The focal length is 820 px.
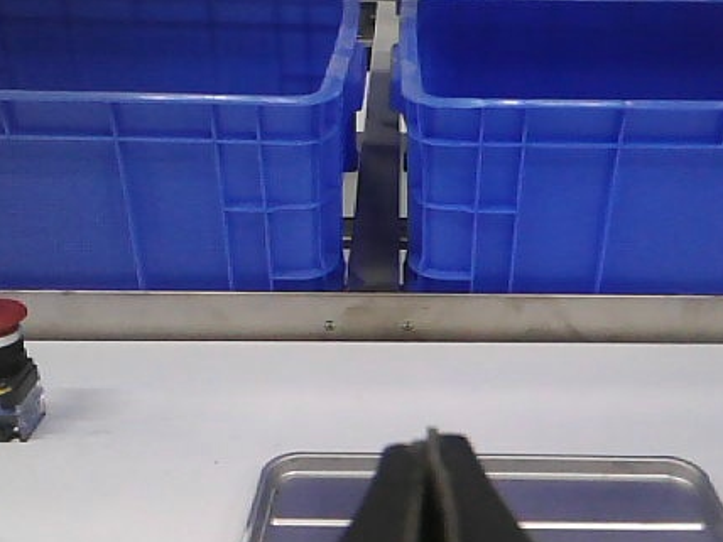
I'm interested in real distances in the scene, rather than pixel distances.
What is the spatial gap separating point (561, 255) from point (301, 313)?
7.48 inches

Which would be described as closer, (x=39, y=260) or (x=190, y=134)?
(x=190, y=134)

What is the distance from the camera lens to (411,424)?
1.629ft

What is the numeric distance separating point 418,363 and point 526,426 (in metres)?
0.10

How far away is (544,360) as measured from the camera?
56.2 cm

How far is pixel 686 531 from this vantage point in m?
0.40

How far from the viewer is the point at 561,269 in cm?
57.6

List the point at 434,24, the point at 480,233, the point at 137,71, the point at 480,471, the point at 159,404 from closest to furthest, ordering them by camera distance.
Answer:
1. the point at 480,471
2. the point at 159,404
3. the point at 480,233
4. the point at 434,24
5. the point at 137,71

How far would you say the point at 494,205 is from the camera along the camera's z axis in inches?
21.78

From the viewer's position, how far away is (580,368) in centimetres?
55.1

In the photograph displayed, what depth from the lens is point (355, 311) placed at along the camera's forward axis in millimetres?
597

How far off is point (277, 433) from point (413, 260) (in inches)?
6.75

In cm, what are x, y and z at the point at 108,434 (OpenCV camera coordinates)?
(-14.6, 9.6, 49.7)

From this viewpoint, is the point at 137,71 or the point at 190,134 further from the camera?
the point at 137,71

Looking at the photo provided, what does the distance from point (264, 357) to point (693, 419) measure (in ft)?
0.94

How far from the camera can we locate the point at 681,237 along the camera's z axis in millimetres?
554

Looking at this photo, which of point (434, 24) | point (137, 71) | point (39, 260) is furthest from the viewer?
point (137, 71)

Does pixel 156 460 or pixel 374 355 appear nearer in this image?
pixel 156 460

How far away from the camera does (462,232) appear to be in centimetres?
56.7

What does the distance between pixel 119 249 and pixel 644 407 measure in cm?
37.1

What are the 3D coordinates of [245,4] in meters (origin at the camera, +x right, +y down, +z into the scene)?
(-0.108, -0.251, 0.794)

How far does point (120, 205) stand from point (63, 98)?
7.8 cm

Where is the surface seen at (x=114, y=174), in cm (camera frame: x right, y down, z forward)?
(-16.3, -6.4, 56.5)
